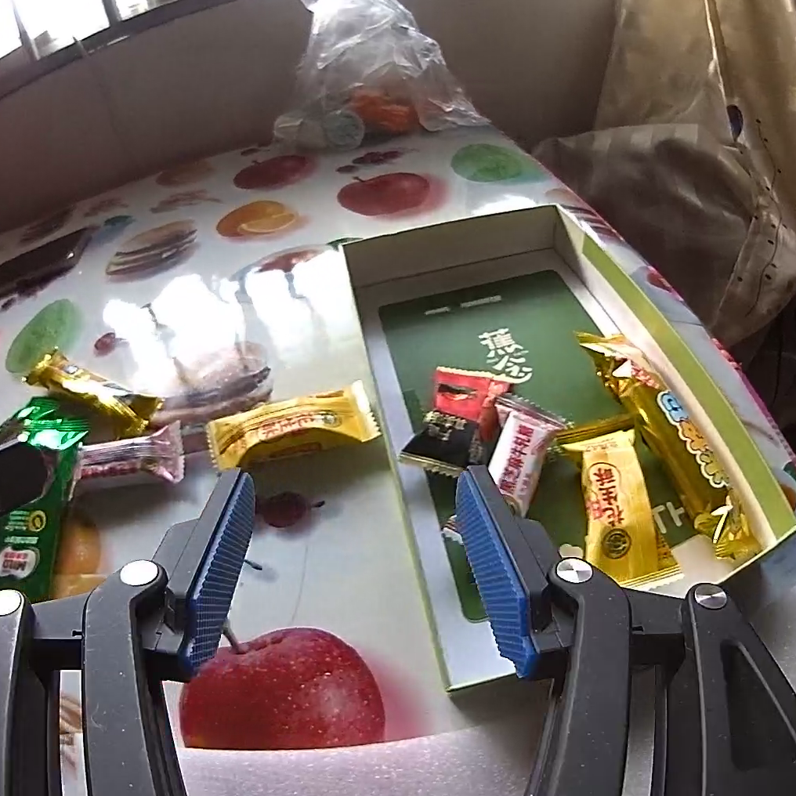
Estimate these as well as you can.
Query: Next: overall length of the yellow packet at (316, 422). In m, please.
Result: ~0.082 m
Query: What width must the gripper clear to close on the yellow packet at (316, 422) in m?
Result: ~0.026 m
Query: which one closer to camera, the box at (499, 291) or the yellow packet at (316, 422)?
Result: the yellow packet
